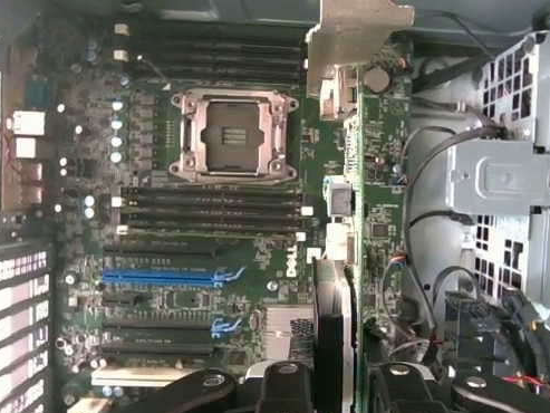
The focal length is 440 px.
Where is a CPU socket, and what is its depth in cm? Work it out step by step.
Pixel: (233, 130)
Edge pixels: (181, 135), (285, 138)
Size in the image = √((285 - 181)² + (138 - 135)²) = 104 px
True size ≈ 8.4 cm
Depth = focal length · true size / size in the image = 440 · 8.4 / 104 = 35.5 cm
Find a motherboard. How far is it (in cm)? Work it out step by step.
Pixel: (206, 180)
Edge pixels: (51, 210), (400, 227)
Size in the image = √((400 - 51)² + (227 - 210)²) = 349 px
True size ≈ 27.9 cm
Depth = focal length · true size / size in the image = 440 · 27.9 / 349 = 35.2 cm
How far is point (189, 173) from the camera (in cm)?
35.4
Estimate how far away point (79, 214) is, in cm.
35.4
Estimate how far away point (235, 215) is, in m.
0.355
